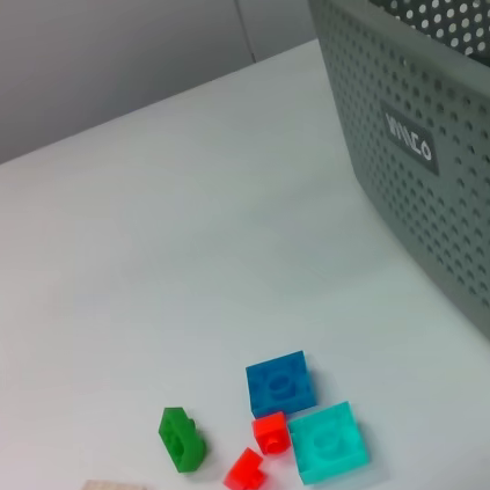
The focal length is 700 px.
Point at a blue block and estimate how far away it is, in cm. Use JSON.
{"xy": [279, 382], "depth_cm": 35.8}
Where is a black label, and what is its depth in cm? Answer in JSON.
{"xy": [406, 133], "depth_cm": 32.8}
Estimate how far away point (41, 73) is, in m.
0.740
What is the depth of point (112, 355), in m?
0.419
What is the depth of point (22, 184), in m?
0.618
